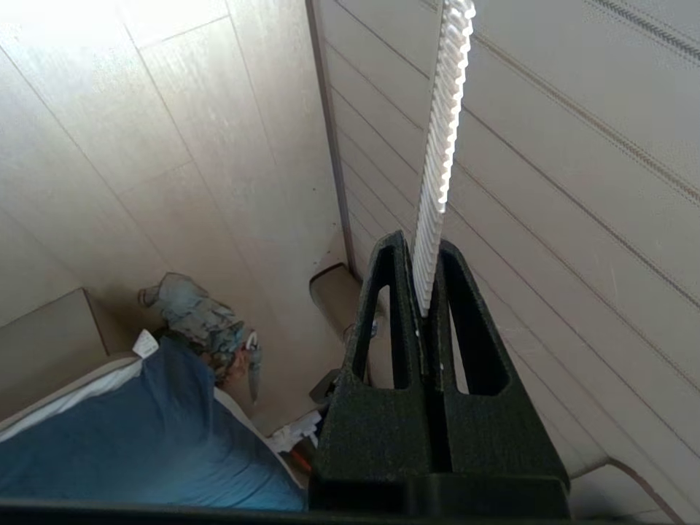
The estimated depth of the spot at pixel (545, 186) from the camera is 65.3 centimetres.
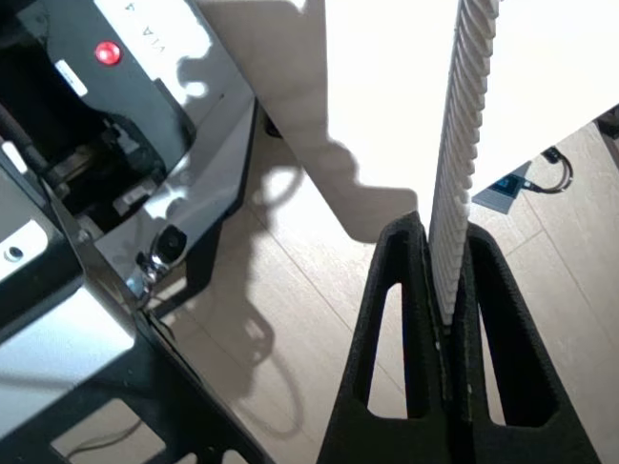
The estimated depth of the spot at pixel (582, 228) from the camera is 109.0 centimetres.
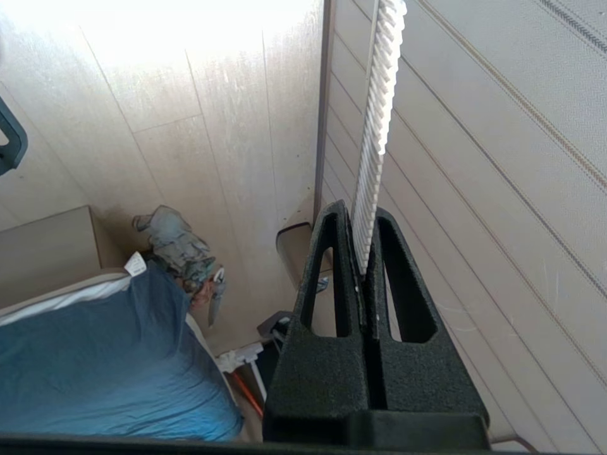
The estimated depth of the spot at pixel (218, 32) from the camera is 99.1 centimetres.
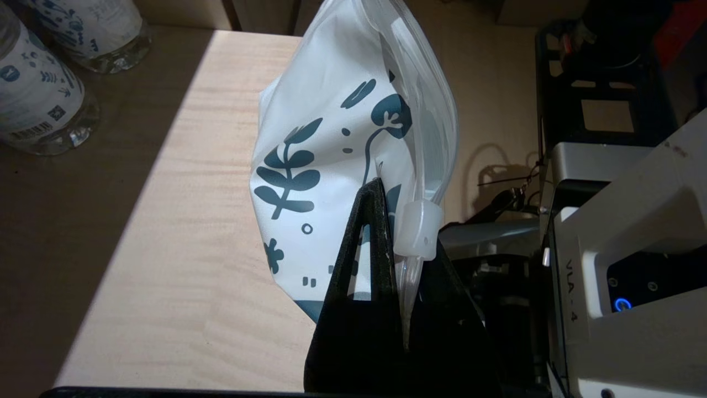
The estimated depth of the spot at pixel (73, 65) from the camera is 31.1 centimetres.
